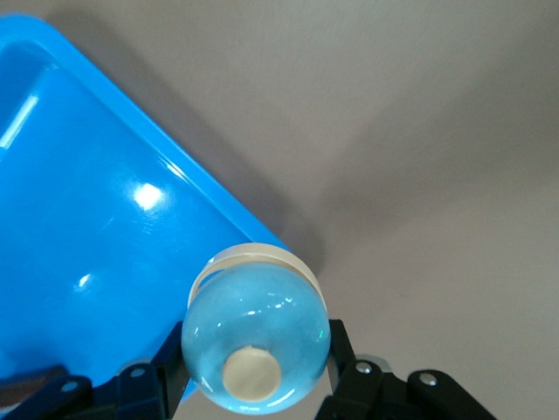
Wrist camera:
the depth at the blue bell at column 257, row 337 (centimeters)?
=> 11.2 centimeters
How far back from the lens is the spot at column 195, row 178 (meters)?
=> 0.216 meters
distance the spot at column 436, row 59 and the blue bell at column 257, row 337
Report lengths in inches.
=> 8.0 inches
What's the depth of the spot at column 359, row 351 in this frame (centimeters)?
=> 27.9 centimeters
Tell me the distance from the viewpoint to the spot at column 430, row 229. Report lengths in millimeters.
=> 246 millimeters
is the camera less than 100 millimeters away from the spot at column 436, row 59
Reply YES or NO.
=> NO
